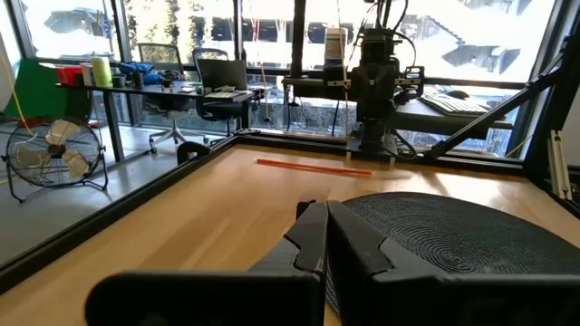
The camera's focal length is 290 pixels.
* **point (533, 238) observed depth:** 43 centimetres
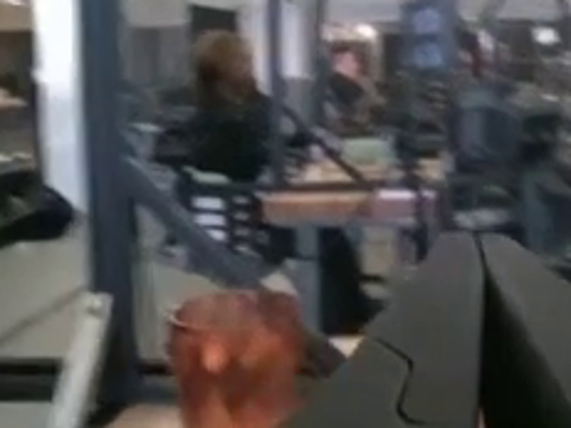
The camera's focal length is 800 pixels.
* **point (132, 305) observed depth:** 79 centimetres
